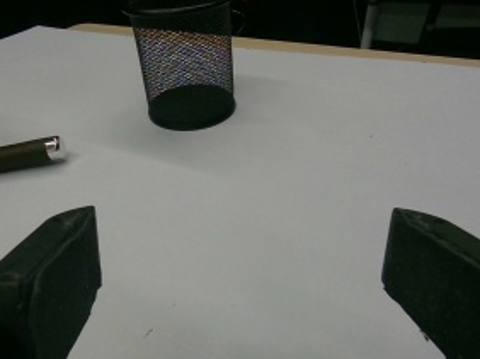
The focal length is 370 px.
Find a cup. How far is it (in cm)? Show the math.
Pixel: (188, 72)
Edge pixels: (140, 66), (232, 63)
Span in the image = sqrt((232 - 140)^2 + (66 - 63)^2) = 92 px
Actual span ≈ 7.7 cm
Distance = focal length * actual span / span in the image = 370 * 7.7 / 92 = 31.0 cm
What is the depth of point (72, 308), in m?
0.080
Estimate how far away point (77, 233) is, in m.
0.083
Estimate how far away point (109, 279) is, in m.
0.208
